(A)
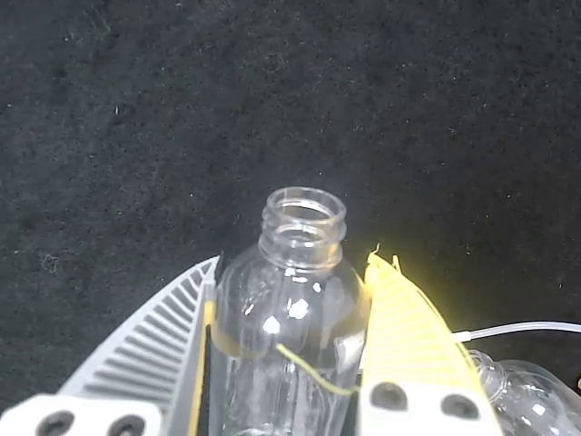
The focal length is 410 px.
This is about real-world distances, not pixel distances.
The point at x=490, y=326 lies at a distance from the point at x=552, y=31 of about 13.5 centimeters.
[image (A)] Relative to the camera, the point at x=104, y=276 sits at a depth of 18.2 centimeters.
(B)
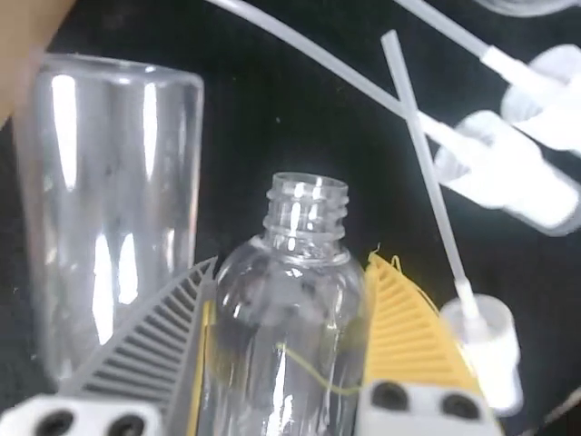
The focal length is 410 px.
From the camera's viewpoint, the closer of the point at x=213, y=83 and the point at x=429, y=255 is the point at x=213, y=83.
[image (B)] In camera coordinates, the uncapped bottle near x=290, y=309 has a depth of 12.3 centimeters.
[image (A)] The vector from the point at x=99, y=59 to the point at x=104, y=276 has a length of 9.2 centimeters.
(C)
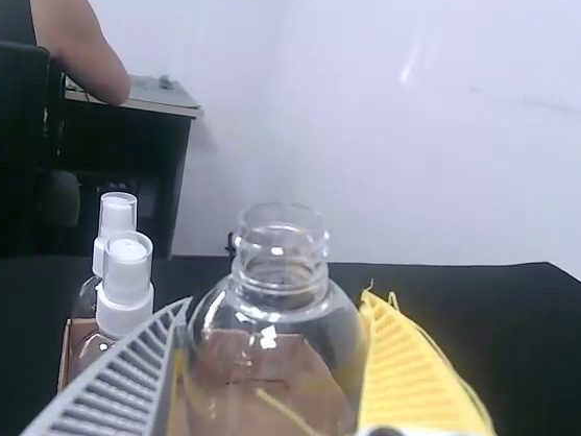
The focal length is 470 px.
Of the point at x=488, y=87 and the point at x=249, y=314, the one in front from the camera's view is the point at x=249, y=314.
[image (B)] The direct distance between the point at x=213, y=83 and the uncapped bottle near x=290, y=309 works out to 7.5 centimeters.
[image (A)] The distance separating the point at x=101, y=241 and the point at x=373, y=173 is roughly 12.3 centimeters.
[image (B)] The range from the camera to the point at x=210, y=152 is 13.9 centimeters.
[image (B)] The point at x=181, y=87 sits 13.3 centimeters from the camera.
